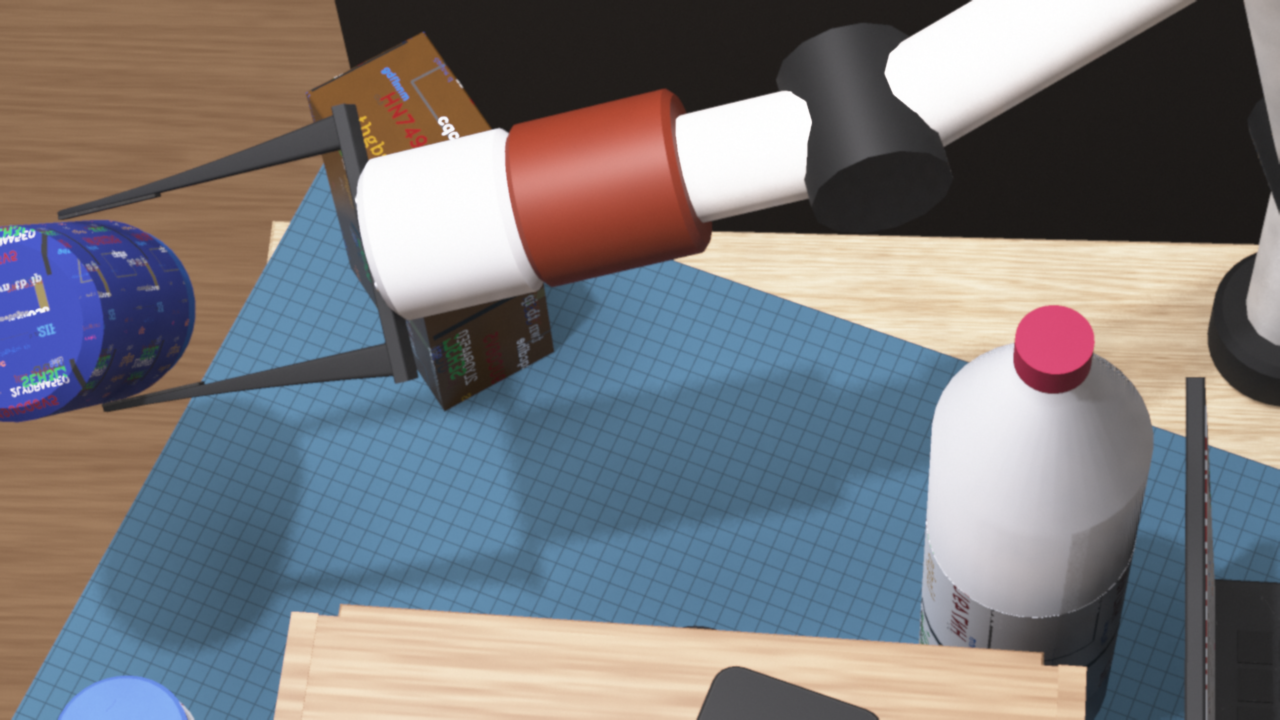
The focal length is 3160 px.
1. From the camera, how far is the point at (x=1207, y=335)? Use centimeters. Round it.
154
2. From the camera, how far is the bottle seen at (x=1036, y=500)? Use centimeters. Round it.
123
3. From the camera, how far is the jar seen at (x=87, y=315)? Use centimeters. Round it.
123
4. From the camera, how far is the point at (x=24, y=675)? Use centimeters. Round it.
237
5. From the camera, how far is the point at (x=216, y=446)? Use centimeters. Round it.
154
6. From the camera, how far is the point at (x=992, y=647)? Use centimeters. Round it.
134
7. is the camera less than 240 cm away from the point at (x=1229, y=383)
yes
